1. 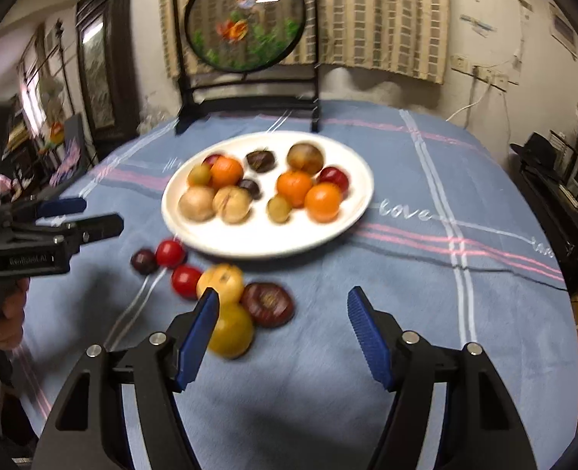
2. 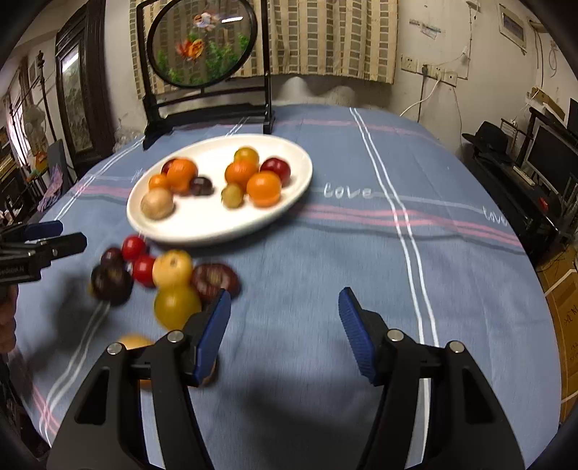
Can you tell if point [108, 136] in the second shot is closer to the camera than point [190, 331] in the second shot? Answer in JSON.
{"answer": false}

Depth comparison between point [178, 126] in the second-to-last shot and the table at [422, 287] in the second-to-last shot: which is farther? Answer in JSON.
{"answer": "point [178, 126] in the second-to-last shot"}

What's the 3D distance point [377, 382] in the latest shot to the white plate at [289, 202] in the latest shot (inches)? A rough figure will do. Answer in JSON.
{"answer_in": 7}

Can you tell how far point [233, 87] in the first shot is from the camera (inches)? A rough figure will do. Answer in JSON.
{"answer_in": 43}

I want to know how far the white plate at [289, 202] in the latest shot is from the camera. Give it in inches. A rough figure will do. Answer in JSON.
{"answer_in": 9}

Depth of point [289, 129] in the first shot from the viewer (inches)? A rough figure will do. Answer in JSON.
{"answer_in": 19}

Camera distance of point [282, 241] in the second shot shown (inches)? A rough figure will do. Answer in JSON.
{"answer_in": 9}

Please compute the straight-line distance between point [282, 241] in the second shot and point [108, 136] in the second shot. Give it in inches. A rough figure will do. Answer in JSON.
{"answer_in": 66}

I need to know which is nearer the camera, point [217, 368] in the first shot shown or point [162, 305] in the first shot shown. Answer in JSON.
{"answer": "point [217, 368] in the first shot shown"}

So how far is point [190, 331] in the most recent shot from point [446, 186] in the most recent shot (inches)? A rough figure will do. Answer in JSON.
{"answer_in": 15}

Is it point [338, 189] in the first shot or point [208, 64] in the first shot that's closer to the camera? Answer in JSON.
{"answer": "point [338, 189] in the first shot"}

